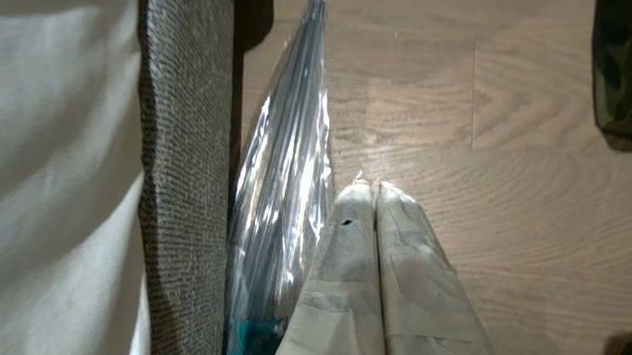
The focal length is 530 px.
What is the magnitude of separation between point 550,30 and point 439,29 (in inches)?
5.03

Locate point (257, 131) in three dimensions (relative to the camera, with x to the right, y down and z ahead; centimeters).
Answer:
(-6.4, -4.9, 58.8)

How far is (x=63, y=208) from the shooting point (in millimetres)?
196

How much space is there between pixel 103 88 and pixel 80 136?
1.21 inches

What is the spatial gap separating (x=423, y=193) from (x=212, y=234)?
0.902 feet

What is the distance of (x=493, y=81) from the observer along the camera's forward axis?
615 mm

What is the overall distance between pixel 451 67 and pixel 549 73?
112 millimetres

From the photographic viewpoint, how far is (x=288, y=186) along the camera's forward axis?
0.568 meters

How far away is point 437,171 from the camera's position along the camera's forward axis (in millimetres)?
603

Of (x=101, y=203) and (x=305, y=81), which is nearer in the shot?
(x=101, y=203)

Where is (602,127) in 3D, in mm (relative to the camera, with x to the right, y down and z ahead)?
(324, -56, 600)

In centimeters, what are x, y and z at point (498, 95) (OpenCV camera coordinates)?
(20.9, -9.3, 61.2)

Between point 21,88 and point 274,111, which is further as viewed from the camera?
point 274,111

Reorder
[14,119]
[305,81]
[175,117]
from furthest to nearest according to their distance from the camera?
1. [305,81]
2. [175,117]
3. [14,119]

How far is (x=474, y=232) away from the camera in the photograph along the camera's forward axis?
0.593 m

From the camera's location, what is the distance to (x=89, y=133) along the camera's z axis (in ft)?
0.703

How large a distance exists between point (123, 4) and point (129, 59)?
25 millimetres

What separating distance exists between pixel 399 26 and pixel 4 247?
53.9cm

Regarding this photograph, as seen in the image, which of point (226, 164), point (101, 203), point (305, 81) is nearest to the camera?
point (101, 203)

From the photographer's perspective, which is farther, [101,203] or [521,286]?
[521,286]

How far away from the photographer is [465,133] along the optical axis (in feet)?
1.993

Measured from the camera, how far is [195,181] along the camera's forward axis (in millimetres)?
369

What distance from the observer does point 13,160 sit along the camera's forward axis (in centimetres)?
16.4
